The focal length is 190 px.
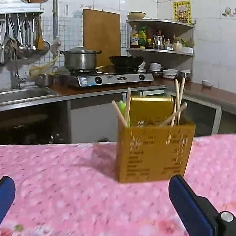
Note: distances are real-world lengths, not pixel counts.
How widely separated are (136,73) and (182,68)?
774 millimetres

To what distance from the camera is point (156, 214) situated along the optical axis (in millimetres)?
293

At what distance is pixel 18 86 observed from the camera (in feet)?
4.12

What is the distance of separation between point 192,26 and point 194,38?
0.13 metres

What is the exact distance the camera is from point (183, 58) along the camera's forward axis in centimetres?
197.4

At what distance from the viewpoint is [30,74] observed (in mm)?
1339

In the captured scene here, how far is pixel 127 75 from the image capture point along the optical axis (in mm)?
1408

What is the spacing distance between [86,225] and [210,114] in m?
1.30

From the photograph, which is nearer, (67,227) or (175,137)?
(67,227)

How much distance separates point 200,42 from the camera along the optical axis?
1.77 metres

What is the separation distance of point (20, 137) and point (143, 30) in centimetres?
157.0

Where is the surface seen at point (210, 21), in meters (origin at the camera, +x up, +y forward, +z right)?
(1.000, 1.597, 1.001)

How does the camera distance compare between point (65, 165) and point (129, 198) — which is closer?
point (129, 198)

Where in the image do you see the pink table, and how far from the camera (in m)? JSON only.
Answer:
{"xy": [61, 205], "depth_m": 0.297}

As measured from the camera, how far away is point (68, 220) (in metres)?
0.27

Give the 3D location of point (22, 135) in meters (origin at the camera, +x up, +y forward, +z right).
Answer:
(-0.125, 1.219, -0.686)

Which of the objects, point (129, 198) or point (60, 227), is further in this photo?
point (129, 198)

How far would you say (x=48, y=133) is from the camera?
1.42 metres
